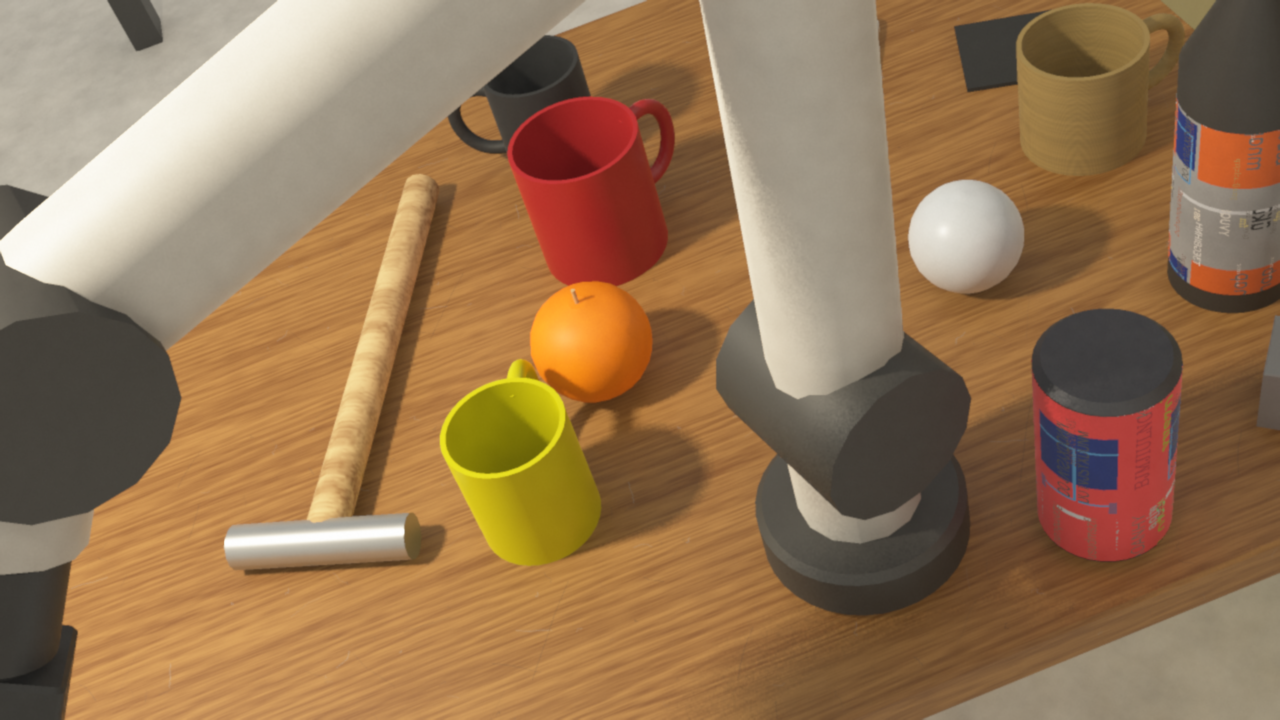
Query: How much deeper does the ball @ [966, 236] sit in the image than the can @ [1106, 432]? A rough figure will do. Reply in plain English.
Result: Depth difference is 174 millimeters.
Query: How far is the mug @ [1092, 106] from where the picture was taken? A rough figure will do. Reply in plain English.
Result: Its depth is about 875 millimeters.
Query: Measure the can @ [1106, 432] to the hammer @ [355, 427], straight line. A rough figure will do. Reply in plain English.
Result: I'd say 444 millimeters.
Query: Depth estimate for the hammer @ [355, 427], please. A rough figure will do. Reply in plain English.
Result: Approximately 875 millimeters.
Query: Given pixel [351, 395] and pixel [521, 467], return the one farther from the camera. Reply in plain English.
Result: The more distant is pixel [351, 395].
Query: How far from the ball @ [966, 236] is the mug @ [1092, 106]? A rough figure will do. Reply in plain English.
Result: Around 133 millimeters, point to point.
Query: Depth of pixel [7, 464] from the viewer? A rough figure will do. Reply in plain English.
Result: Approximately 470 millimeters.
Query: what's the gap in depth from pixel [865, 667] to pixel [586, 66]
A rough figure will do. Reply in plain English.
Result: My estimate is 405 millimeters.
